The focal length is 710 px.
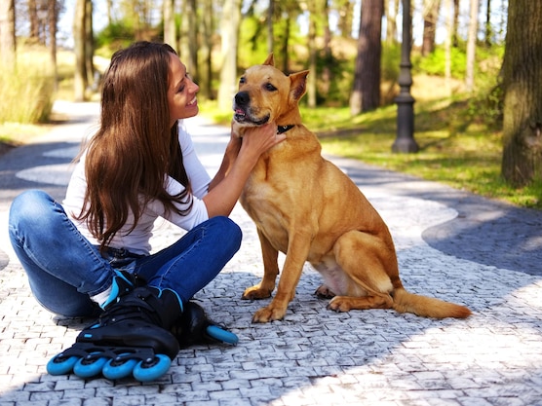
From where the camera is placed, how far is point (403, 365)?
336 cm

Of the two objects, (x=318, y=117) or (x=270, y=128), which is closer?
(x=270, y=128)

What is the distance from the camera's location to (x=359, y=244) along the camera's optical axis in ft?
13.8

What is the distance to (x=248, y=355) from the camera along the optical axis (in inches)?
137

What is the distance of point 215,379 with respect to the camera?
316cm

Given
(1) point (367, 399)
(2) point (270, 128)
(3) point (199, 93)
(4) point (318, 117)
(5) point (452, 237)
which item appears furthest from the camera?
(3) point (199, 93)

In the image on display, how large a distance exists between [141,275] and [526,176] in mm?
6657

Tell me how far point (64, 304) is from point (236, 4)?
22.8 meters

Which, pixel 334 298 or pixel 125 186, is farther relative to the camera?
pixel 334 298

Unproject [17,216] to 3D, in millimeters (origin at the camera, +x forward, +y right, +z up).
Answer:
(3405, -1230, -66)

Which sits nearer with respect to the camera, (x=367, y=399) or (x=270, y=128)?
(x=367, y=399)

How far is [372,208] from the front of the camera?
4.46m

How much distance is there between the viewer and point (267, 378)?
3.18 m

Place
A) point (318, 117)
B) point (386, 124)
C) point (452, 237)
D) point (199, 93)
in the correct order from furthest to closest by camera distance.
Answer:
point (199, 93), point (318, 117), point (386, 124), point (452, 237)

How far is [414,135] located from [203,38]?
1798 centimetres

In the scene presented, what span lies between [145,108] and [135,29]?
145 feet

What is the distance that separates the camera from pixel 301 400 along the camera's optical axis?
292 cm

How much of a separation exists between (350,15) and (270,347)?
1706 inches

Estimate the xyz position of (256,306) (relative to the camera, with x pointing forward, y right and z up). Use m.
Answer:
(4.44, -0.09, -0.65)

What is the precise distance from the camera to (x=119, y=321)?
10.5 feet

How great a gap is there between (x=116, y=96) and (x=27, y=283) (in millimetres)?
1815

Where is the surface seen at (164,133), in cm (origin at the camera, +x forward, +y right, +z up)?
(373, -56, 37)

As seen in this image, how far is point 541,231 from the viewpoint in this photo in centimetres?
700
